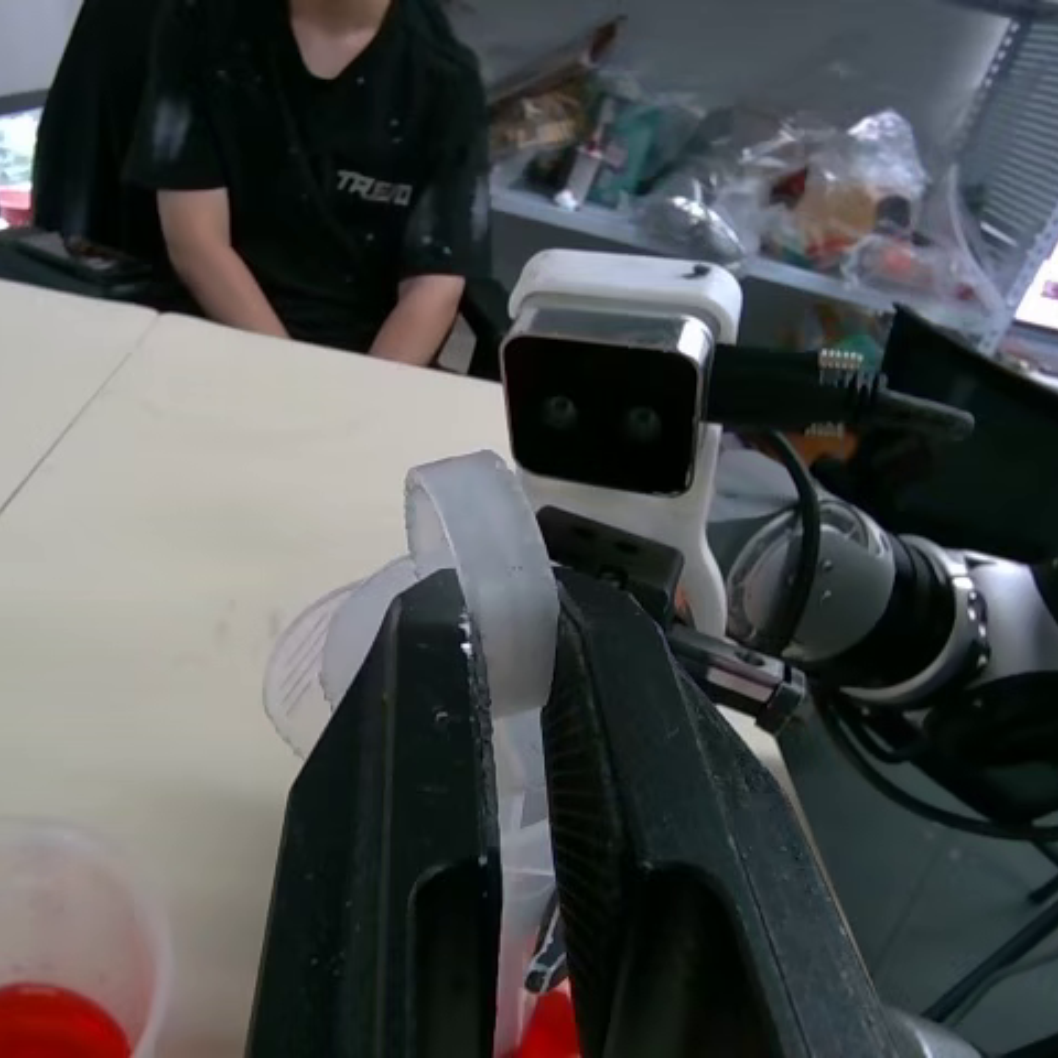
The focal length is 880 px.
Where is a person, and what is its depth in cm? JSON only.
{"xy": [307, 155], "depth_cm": 99.7}
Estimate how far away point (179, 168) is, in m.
0.97
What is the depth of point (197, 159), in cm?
97.5
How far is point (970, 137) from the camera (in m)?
1.41
